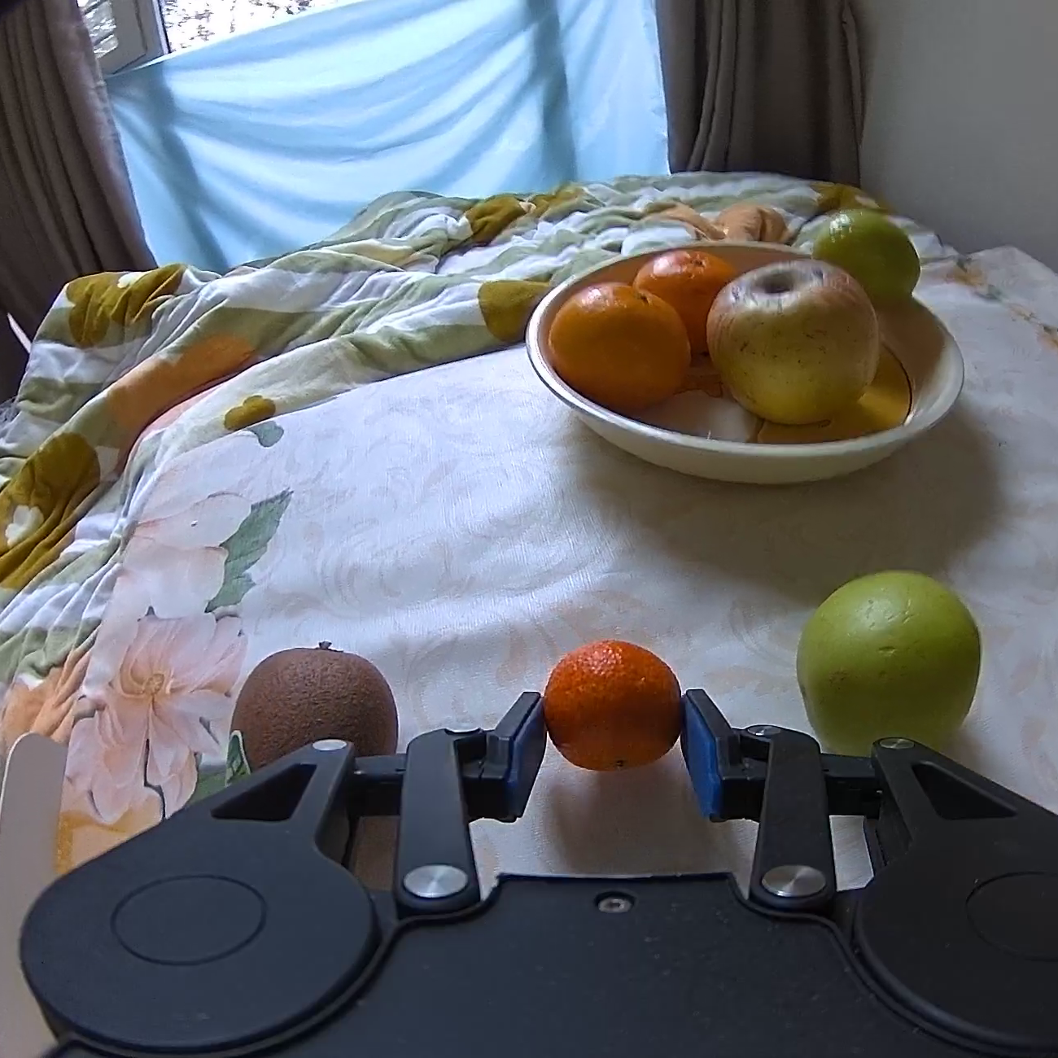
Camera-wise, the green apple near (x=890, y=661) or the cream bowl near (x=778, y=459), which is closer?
The green apple is closer to the camera.
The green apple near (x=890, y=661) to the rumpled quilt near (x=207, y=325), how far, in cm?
Approximately 86 cm.
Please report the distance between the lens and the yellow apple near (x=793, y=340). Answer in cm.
Close to 20 cm.
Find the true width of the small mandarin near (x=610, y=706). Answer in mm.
I'd estimate 31 mm.
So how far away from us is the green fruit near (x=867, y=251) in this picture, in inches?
Somewhere near 9 in.
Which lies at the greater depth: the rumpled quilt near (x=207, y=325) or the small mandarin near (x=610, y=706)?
I'd go with the rumpled quilt.
